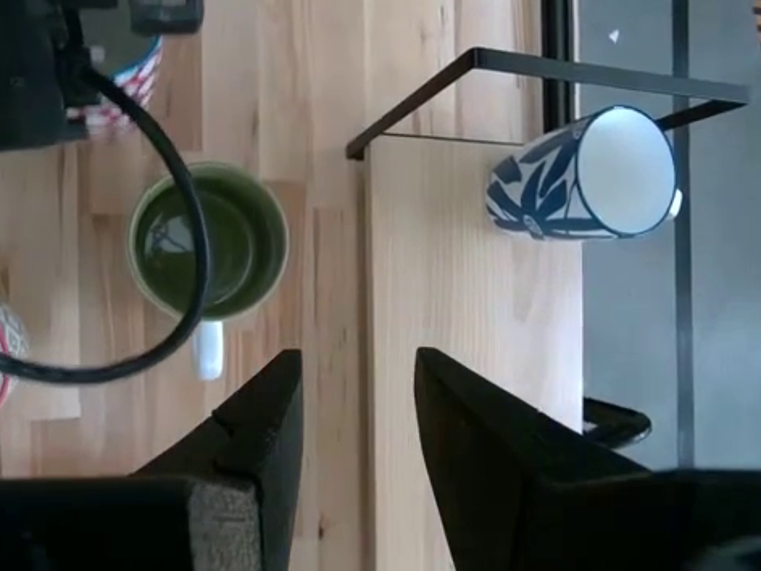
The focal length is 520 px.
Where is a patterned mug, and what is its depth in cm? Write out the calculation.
Pixel: (586, 186)
Opposite edges: (559, 130), (603, 237)
Apparent size = sqrt((603 - 559)**2 + (237 - 130)**2) = 116 px
Real size ~ 7.5 cm
Distance = focal length * real size / apparent size = 520 * 7.5 / 116 = 33.6 cm
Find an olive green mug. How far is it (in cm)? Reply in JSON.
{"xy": [245, 221], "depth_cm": 39.1}
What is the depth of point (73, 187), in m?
0.367
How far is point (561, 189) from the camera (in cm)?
32.4
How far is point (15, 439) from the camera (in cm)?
35.4
